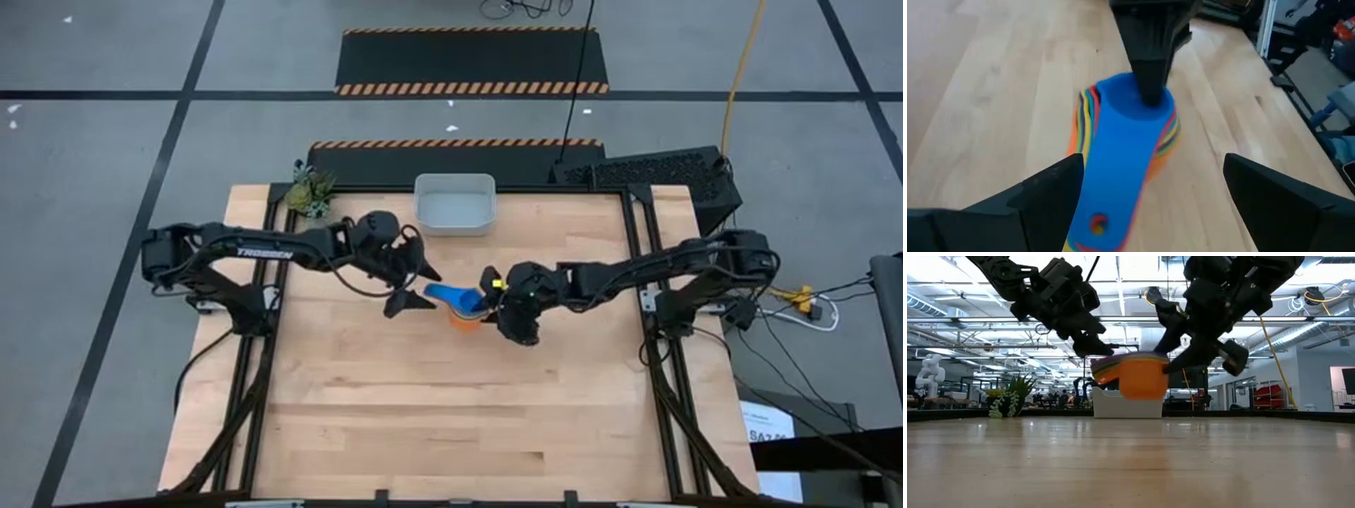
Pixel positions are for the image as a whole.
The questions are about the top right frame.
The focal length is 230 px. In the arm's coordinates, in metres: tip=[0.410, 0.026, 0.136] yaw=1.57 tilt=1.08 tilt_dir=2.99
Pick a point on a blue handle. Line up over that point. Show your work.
Blue handle: pixel (1116, 182)
Spot straight below the gripper: (1146, 178)
Offset right in the picture ≈ -0.015 m
Offset up in the picture ≈ -0.003 m
Picture right, in the arm's axes = (cos(yaw), sin(yaw)) = (cos(1.57), sin(1.57)) = (0.001, 1.000)
Picture up, in the arm's axes = (-sin(yaw), cos(yaw)) = (-1.000, 0.001)
Move = offset right · picture right + offset up · picture up = -0.015 · (0.001, 1.000) + (-0.003) · (-1.000, 0.001) = (0.003, -0.015) m
Goal = tip + move = (0.410, 0.026) + (0.003, -0.015) = (0.413, 0.011) m
Distance to move = √(0.003² + (-0.015)²) = 0.015 m
Lined up already (within 0.02 m)? 0.015 < 0.02, so yes
